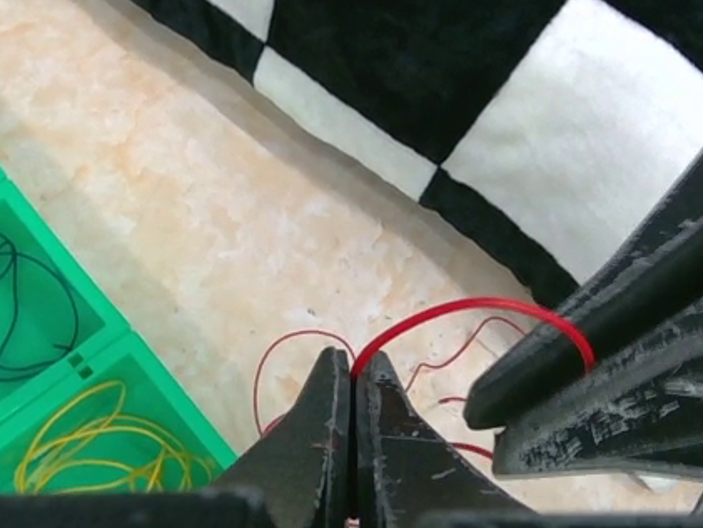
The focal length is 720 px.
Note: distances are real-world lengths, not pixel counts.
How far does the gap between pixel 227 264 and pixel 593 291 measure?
400mm

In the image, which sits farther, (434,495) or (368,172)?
(368,172)

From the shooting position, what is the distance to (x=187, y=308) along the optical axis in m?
0.503

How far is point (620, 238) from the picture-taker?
17.22 inches

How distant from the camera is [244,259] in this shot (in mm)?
525

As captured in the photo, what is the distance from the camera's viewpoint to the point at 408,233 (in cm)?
55.8

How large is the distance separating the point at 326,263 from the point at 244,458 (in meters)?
0.448

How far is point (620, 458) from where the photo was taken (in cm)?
14.7

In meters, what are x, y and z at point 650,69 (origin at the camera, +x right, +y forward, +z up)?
(0.174, 0.418, 0.113)

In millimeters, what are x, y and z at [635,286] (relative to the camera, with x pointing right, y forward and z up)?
(56, 140, -4)

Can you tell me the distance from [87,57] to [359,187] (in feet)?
0.771

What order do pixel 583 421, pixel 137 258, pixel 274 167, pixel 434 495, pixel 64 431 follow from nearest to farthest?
pixel 434 495, pixel 583 421, pixel 64 431, pixel 137 258, pixel 274 167

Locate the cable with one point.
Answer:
[476, 303]

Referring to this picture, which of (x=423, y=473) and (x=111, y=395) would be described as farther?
(x=111, y=395)

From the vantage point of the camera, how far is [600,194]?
43.6 cm

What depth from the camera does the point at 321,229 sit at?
54.5 centimetres

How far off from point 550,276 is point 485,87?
13.7 cm

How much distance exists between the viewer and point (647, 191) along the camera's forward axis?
424 mm
